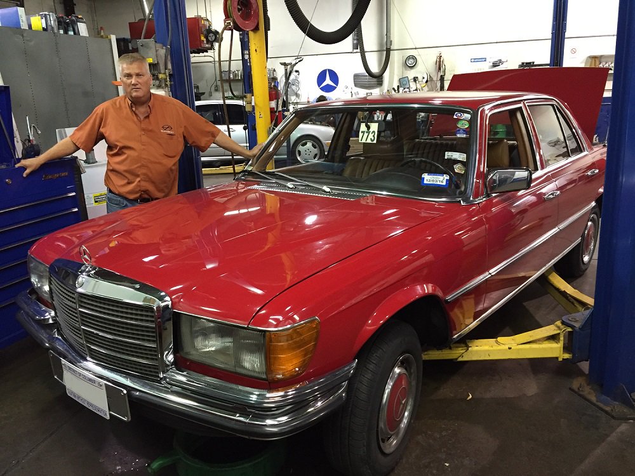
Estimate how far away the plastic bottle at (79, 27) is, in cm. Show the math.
Edges: (76, 15), (81, 36)
Actual size ≈ 27.7 cm
Size in pixels = √((81 − 76)² + (36 − 15)²) = 22 px
Focal length ≈ 500 px
Distance = focal length × actual size / size in pixels = 500 × 27.7 / 22 = 629.5 cm
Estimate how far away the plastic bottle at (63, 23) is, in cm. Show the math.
Edges: (62, 15), (64, 34)
Actual size ≈ 24.0 cm
Size in pixels = √((64 − 62)² + (34 − 15)²) = 19 px
Distance = focal length × actual size / size in pixels = 500 × 24.0 / 19 = 631.6 cm
